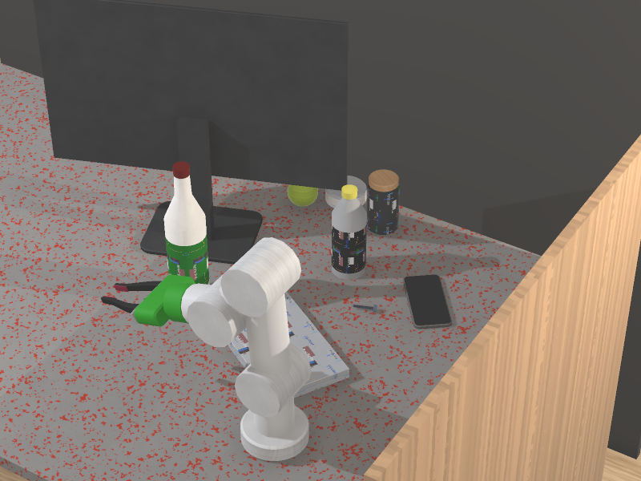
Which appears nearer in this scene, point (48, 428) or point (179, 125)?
point (48, 428)

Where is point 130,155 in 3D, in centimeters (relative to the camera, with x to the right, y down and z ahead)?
(-37.1, -16.6, 293.6)

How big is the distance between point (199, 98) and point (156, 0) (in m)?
0.776

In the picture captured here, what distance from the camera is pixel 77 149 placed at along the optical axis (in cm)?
295.3

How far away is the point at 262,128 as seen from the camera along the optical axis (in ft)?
9.303

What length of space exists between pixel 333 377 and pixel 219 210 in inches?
21.80

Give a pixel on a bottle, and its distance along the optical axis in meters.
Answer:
(348, 236), 2.844 meters

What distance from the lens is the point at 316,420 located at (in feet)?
8.542

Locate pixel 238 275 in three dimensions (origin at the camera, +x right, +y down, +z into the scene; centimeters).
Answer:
(-12.6, 5.4, 231.9)

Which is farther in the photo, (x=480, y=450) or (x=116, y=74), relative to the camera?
(x=116, y=74)

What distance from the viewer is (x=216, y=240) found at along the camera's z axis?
299.1 cm

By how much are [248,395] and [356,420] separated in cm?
23.4

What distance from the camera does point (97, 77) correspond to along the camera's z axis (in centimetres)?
284.0

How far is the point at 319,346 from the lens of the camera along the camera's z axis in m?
2.721

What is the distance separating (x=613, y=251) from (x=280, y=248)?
668mm

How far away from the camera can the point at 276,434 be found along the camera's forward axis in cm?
251.8

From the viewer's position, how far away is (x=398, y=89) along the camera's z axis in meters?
3.269

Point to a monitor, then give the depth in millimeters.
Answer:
(198, 100), 2826 millimeters

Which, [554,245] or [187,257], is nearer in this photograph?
[554,245]
